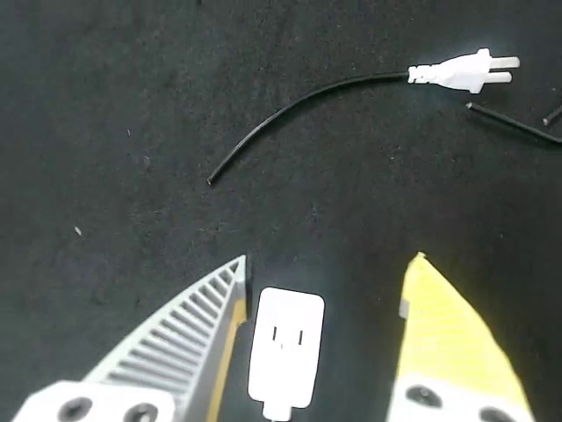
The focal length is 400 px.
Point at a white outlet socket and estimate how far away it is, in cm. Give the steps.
Pixel: (286, 347)
Edge pixels: (251, 351), (318, 360)
Size in the image = sqrt((318 - 251)^2 + (360 - 351)^2) = 68 px
Physical size: about 2.9 cm
Depth = focal length * physical size / size in the image = 400 * 2.9 / 68 = 17.1 cm
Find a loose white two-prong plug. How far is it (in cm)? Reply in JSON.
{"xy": [462, 72], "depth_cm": 21.0}
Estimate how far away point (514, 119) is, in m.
0.218
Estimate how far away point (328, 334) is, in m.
0.195
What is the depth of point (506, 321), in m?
0.197
